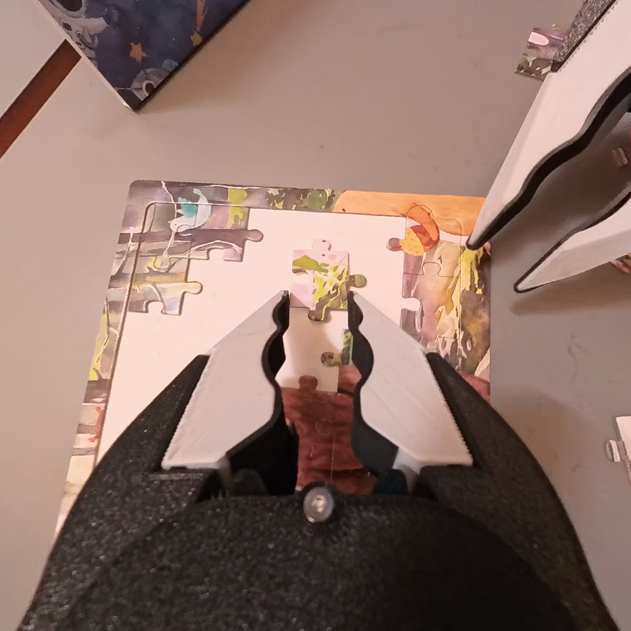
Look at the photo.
<question>What's the distance from my viewpoint to the spot at pixel (207, 203) (inches)? Just the number.</question>
<answer>6.9</answer>
<question>The spot at pixel (82, 120) — depth (inches)? Just the number.</question>
<answer>7.6</answer>
<question>Distance from the spot at pixel (82, 120) to the spot at pixel (42, 466) (inches)? Just the number.</question>
<answer>8.4</answer>
<question>Where along the depth axis is the spot at pixel (481, 100), counting from the camera (inches)? Just the number.</question>
<answer>6.8</answer>
